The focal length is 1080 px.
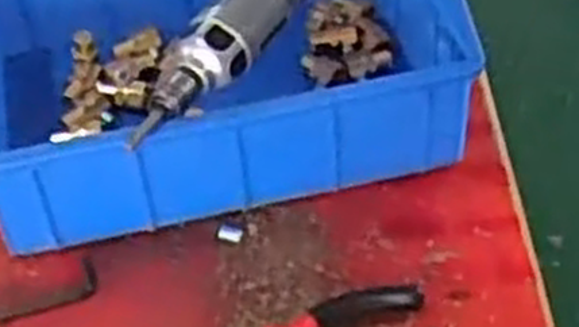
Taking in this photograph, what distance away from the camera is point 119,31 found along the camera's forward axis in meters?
0.735

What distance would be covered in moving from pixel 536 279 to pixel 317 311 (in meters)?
0.126

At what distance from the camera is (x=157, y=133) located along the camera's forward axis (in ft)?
1.860

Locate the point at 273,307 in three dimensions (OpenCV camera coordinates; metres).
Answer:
(-0.009, 0.078, 0.586)

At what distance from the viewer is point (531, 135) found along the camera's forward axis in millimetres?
1732

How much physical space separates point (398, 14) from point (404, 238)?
0.578 ft

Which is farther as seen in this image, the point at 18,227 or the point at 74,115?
the point at 74,115

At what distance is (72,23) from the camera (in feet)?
2.381

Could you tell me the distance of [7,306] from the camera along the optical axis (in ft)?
1.942

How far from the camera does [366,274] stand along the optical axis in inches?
23.47

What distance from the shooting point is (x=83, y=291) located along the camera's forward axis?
59.7 cm

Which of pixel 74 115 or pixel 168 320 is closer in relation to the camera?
pixel 168 320

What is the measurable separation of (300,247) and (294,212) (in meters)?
0.026

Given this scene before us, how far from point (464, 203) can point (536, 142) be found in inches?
44.41

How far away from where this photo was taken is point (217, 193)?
2.014 ft

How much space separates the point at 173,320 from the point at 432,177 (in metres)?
0.175

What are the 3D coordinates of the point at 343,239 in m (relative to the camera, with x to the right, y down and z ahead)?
(0.031, 0.044, 0.616)

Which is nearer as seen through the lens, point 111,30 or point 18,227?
point 18,227

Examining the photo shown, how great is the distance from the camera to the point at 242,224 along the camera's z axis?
62.1cm

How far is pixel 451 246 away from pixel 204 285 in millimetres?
141

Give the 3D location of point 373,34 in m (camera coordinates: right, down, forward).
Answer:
(0.055, -0.085, 0.709)
